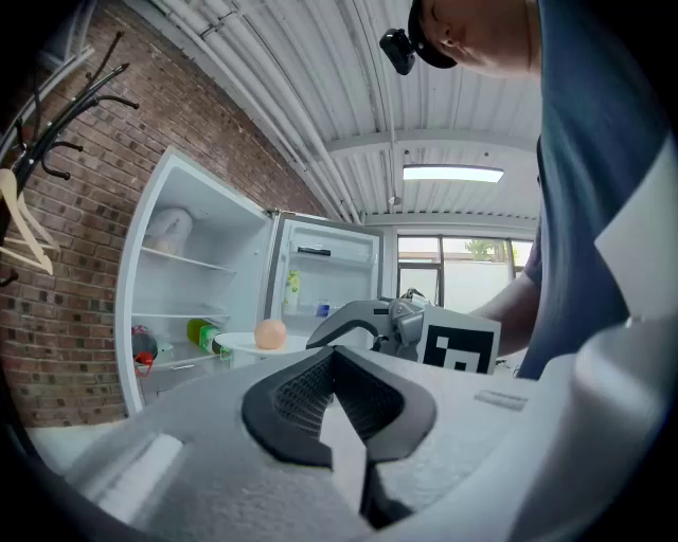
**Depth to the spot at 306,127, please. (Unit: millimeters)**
1101 mm, roughly.

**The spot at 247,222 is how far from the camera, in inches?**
Estimated at 24.9 in.

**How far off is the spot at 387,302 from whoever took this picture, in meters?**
0.168 m from the camera.

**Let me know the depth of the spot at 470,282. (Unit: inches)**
I'd estimate 109.1 in.

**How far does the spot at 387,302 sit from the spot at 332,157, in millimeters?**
roughly 2012 mm

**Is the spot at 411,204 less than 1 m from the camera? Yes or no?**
no

